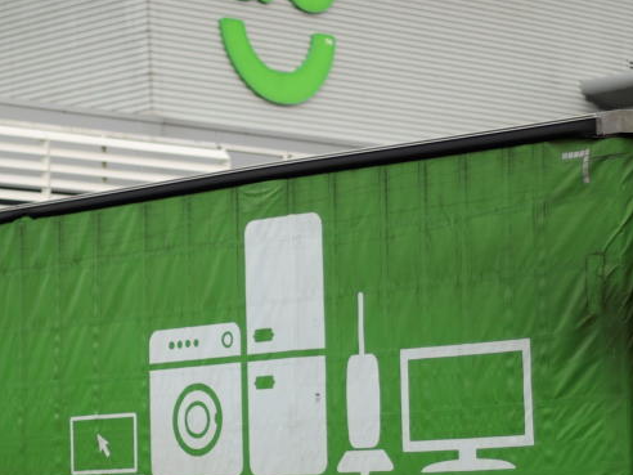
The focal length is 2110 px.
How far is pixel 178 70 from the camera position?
120 ft

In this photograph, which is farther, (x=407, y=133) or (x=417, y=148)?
(x=407, y=133)

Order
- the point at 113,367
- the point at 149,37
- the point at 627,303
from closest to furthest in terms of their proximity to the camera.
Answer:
the point at 627,303, the point at 113,367, the point at 149,37

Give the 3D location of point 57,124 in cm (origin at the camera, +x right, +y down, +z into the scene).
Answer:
(-377, -164, 3094)

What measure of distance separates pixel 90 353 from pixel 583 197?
4515 millimetres

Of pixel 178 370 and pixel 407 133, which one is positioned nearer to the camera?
pixel 178 370

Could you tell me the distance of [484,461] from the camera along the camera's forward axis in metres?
14.2

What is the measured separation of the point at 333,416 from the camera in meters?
14.9

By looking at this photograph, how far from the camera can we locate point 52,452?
54.7 feet

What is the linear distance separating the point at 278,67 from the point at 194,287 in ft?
73.4

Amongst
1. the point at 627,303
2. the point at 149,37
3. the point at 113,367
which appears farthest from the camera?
the point at 149,37

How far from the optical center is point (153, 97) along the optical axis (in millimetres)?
36158

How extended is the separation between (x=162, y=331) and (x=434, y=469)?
2723 millimetres

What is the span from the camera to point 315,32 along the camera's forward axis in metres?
38.7

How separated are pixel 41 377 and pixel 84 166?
14.4 m

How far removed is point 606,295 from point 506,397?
0.98 metres

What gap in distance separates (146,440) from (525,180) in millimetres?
3761

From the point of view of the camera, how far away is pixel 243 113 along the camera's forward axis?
3707cm

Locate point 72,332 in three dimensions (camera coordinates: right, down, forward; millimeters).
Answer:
(-1919, 751, 16697)

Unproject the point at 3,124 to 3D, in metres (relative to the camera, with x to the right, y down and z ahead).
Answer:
(-4.34, -1.57, 29.55)

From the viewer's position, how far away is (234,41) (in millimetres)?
37152

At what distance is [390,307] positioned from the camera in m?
14.7

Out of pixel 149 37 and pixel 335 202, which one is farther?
pixel 149 37
